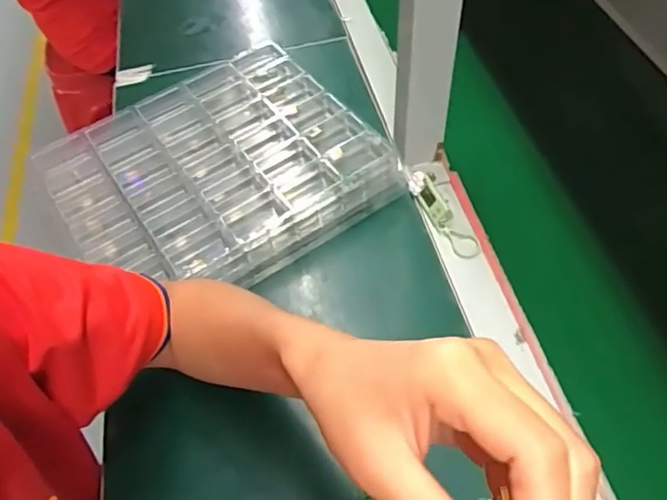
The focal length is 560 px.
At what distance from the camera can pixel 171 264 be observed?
0.486m

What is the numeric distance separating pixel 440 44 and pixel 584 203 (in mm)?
522

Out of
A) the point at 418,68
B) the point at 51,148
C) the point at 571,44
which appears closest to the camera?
the point at 418,68

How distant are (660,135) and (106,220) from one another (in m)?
0.732

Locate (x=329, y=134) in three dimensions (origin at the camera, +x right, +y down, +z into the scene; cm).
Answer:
(-0.4, -11.9, 57.5)

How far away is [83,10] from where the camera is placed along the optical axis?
1.013 meters

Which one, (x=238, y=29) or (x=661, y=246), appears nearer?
(x=238, y=29)

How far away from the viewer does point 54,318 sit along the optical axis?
0.311 meters

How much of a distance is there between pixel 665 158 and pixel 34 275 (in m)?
0.826

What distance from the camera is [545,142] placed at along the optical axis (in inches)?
33.25

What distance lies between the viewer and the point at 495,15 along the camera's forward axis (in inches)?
28.96

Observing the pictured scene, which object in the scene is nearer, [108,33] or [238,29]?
[238,29]

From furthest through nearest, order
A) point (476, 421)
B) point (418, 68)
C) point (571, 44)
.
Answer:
point (571, 44) > point (418, 68) > point (476, 421)

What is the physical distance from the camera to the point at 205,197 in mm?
527

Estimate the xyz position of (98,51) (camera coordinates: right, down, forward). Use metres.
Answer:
(-0.453, -0.383, 1.084)

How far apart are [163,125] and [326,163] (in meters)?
0.185

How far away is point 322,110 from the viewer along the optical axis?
588mm

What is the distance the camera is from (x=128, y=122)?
0.585 m

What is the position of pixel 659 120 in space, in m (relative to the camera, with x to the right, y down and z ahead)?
(0.448, -0.177, 0.771)

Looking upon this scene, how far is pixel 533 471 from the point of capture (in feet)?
0.527

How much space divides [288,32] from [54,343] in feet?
1.825

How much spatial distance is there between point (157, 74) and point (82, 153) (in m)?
0.188

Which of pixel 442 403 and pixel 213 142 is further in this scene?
pixel 213 142
